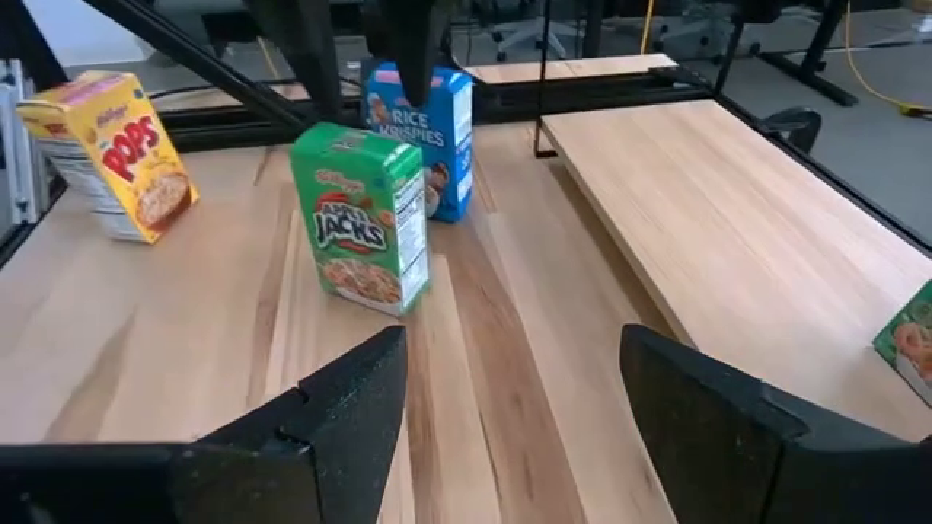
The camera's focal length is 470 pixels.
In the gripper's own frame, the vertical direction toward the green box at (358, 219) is down.
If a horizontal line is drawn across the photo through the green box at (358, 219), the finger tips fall below it.
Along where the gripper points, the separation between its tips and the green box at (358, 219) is 19 cm.
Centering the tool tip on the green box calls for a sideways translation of 8 cm left.
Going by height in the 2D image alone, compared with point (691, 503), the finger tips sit higher.
